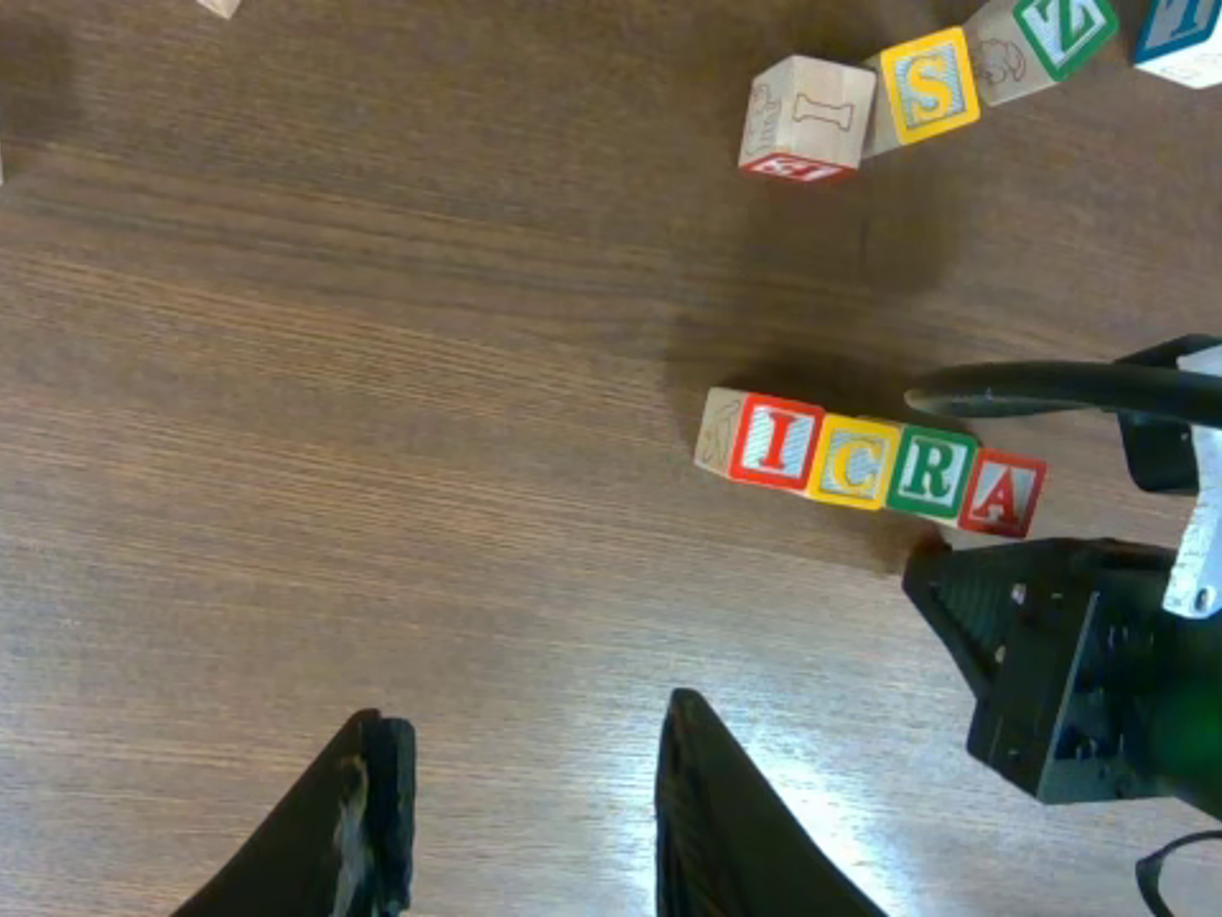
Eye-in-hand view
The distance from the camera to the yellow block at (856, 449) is 28 cm.
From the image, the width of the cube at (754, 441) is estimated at 4 cm.
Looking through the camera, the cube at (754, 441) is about 28 cm away.
